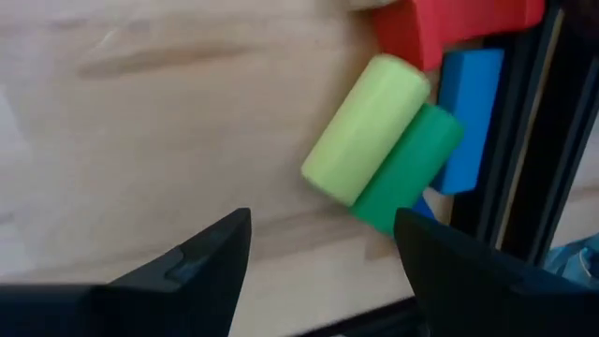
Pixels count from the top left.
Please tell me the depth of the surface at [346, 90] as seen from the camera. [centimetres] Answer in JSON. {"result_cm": 14.7}
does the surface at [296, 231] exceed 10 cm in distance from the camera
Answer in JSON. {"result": true}
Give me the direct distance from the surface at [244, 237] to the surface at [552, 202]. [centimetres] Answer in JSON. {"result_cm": 22.1}
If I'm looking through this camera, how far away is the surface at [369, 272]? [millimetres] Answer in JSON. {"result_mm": 207}
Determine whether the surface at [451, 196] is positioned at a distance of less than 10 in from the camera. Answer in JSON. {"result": true}
